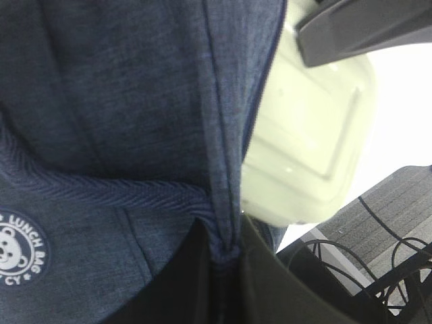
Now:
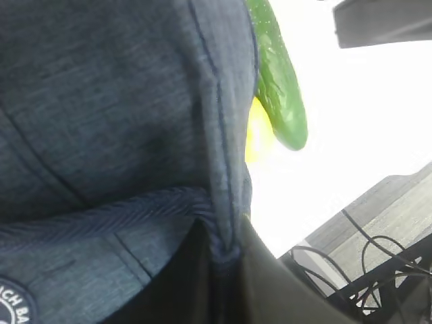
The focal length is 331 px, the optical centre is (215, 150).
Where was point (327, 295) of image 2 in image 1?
[354, 294]
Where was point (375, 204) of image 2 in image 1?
[414, 214]
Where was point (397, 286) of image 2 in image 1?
[422, 281]
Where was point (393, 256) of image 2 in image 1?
[419, 251]
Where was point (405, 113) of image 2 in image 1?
[416, 106]
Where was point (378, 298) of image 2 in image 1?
[405, 293]
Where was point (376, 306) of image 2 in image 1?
[403, 302]
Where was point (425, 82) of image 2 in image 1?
out of view
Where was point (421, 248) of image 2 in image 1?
out of view
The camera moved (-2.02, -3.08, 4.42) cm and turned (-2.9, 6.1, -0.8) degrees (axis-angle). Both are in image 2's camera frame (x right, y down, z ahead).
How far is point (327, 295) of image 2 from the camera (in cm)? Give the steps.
Same point in image 1: (354, 294)
Lens distortion: small
Without the rotation = (354, 294) rotated by (2.9, -6.1, 0.8) degrees = (310, 271)
Disparity in y = 271 − 295 = -24 px
Pixels from centre = 271 − 150 = 121 px
Depth = (focal length × move down − pixels from centre × move ahead) / disparity = (331 × (-3.08) − 121 × 4.42) / (-24) = (-1019.48 − 534.82) / (-24) = -1554.3 / (-24) = 64.8 cm
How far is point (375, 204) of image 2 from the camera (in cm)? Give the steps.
Same point in image 1: (414, 214)
Lens distortion: small
Without the rotation = (414, 214) rotated by (2.9, -6.1, 0.8) degrees = (367, 196)
Disparity in x = 367 − 375 = -8 px, too small to triangulate
Estimated depth ≈ 157.6 cm
